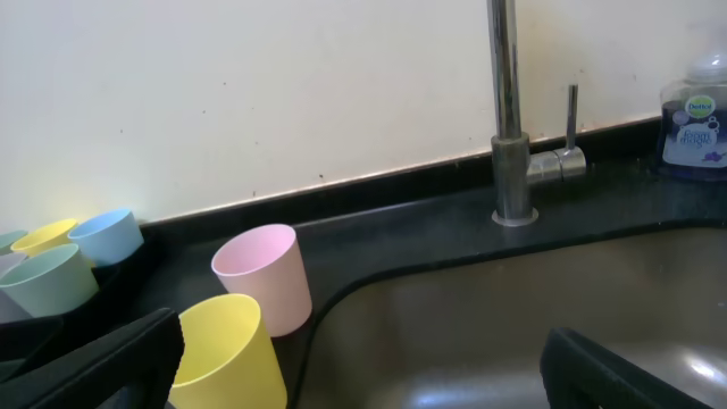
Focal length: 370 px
1. Which way should I push the yellow cup near (228,374) to get it farther from the green cup near (49,284): right or left, from the camera's view?
Right
2. If this photo were mirrored left-to-right, would the green cup near (49,284) appear on the right or left of the yellow cup near (228,374)?
Right
3. First claim: the yellow cup near (228,374) is nearer the camera than the green cup near (49,284). Second claim: the green cup near (49,284) is nearer the camera than the yellow cup near (228,374). Which is true, the second claim or the first claim?
The first claim
4. Which wording, farther from or closer to, turns 'the green cup near (49,284) is ___ the lens than the yellow cup near (228,374)' into an incorrect statement?
Closer to
